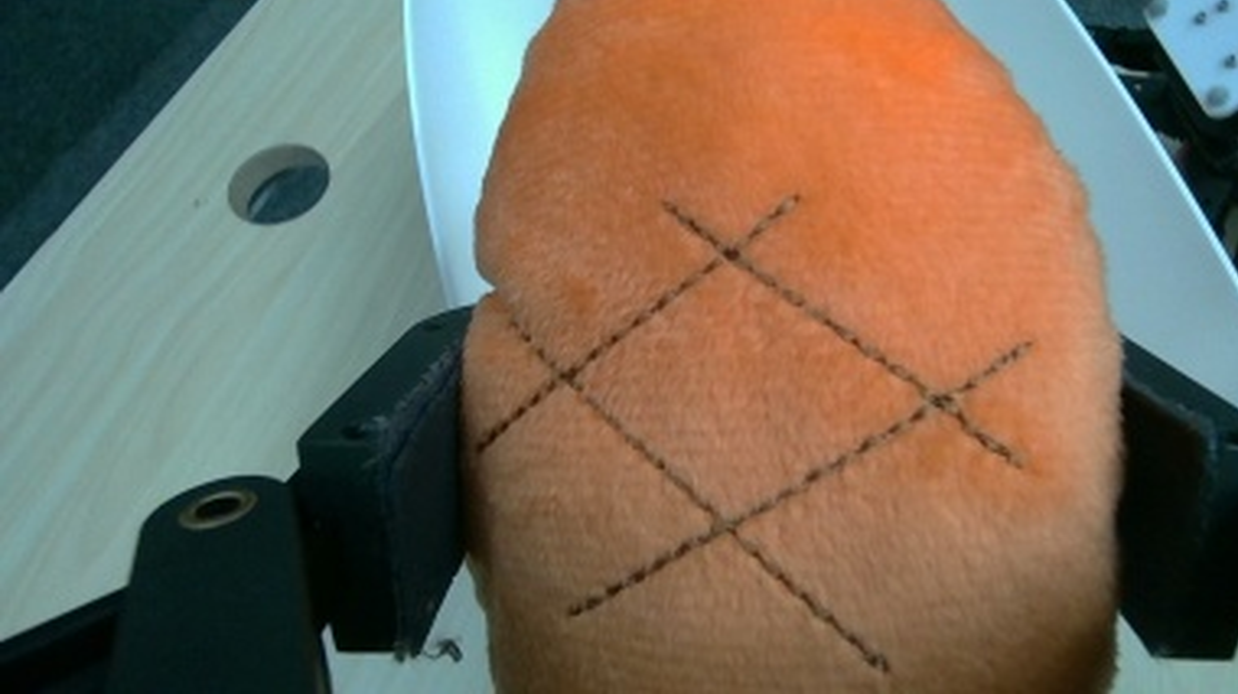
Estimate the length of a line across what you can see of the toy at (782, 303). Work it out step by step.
True size: about 6.2 cm
Opposite edges: (480, 303), (1106, 303)
Size in pixels = 1106 - 480 = 626 px
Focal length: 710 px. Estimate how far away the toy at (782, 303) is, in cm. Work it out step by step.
Distance from the camera = focal length * true size / size in pixels = 710 * 6.2 / 626 = 7.0 cm
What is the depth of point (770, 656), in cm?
6.1
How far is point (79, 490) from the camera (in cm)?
28.3
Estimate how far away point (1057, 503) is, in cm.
6.1
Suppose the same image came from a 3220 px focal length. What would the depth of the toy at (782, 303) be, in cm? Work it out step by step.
Distance from the camera = focal length * true size / size in pixels = 3220 * 6.2 / 626 = 31.9 cm
